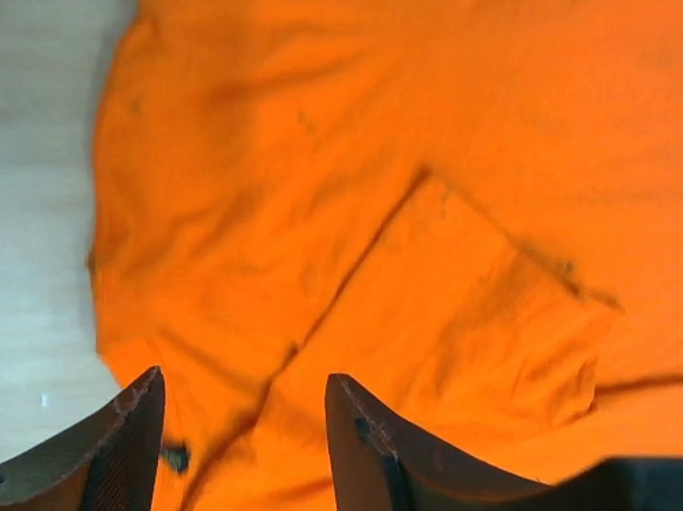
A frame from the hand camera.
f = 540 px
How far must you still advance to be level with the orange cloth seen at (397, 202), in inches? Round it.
The forward offset of the orange cloth seen at (397, 202) from the gripper's fingertips along the tool axis is 4 inches.
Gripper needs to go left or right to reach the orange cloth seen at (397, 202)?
The orange cloth seen at (397, 202) is positioned to the gripper's right.
